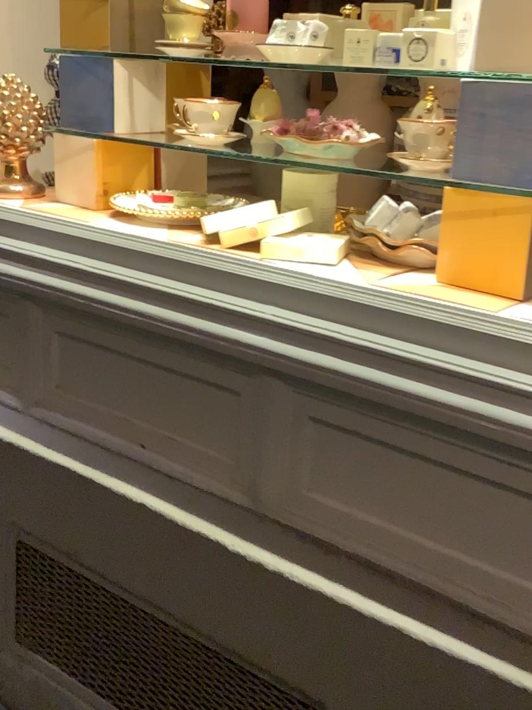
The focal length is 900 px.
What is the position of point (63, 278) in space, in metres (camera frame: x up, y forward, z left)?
(0.12, 1.45, 0.33)

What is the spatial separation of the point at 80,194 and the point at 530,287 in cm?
96

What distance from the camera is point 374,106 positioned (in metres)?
2.03

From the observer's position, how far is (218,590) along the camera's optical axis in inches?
50.0

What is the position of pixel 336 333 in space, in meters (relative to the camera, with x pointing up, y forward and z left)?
(0.03, 1.14, -0.09)

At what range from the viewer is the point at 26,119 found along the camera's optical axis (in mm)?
1840

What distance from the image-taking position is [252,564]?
3.95 feet

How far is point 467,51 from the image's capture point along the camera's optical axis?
1.31m

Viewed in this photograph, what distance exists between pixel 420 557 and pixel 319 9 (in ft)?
3.13

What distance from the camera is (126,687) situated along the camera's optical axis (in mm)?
1487

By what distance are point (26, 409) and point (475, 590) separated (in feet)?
2.83

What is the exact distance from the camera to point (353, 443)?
1.16m

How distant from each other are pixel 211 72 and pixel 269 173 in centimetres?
34

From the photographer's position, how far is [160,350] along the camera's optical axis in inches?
53.2

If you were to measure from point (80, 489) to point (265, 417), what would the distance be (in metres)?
0.36

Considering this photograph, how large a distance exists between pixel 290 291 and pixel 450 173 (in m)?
0.30

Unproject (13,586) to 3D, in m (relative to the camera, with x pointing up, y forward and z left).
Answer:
(-0.40, 1.63, 0.44)

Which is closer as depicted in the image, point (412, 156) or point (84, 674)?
point (84, 674)

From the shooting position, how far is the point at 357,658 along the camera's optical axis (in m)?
1.13
